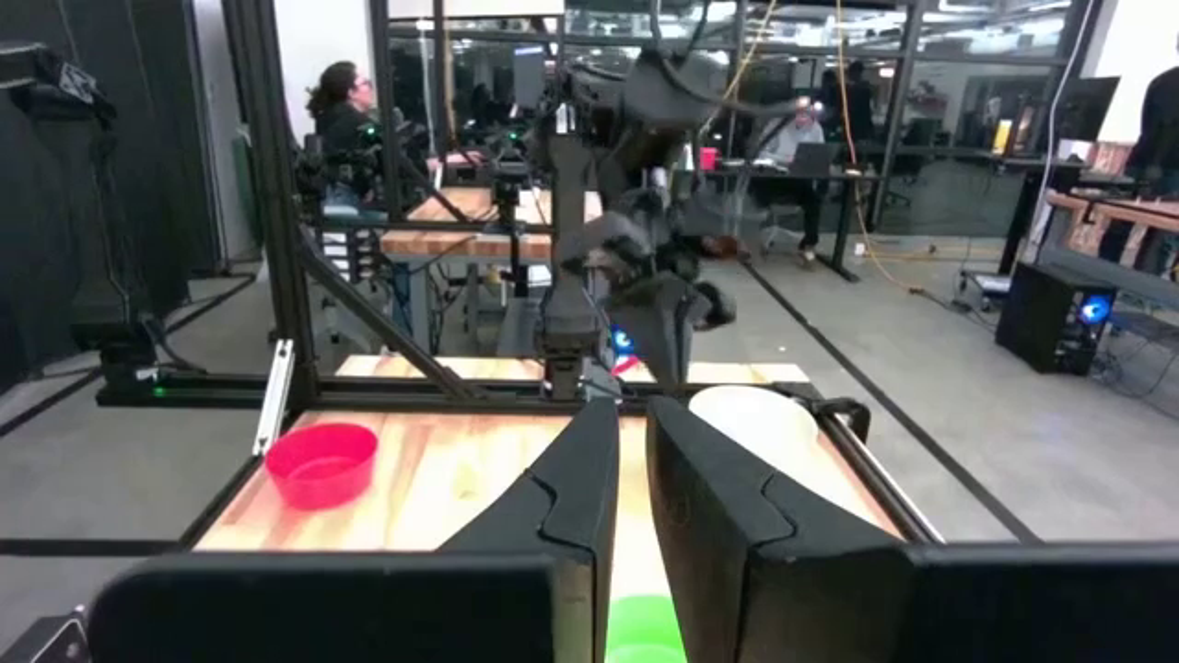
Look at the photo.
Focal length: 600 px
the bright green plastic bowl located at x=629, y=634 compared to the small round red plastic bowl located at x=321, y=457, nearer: the bright green plastic bowl
